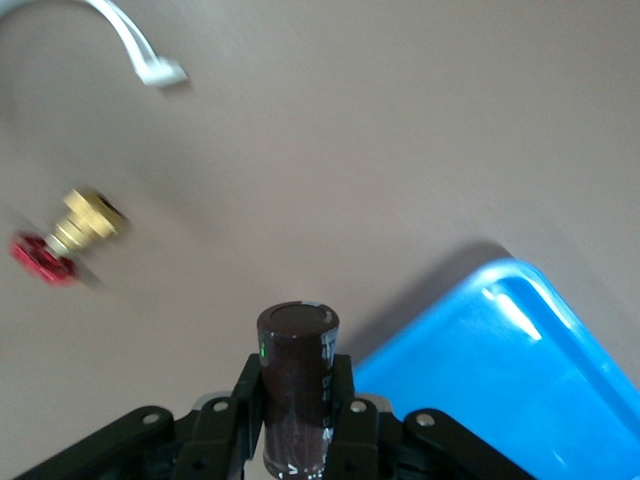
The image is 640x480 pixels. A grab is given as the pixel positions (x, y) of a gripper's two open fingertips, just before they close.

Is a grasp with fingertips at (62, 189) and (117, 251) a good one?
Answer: Yes

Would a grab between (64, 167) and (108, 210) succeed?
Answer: No

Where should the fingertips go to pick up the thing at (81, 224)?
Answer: [[60, 212], [102, 254]]

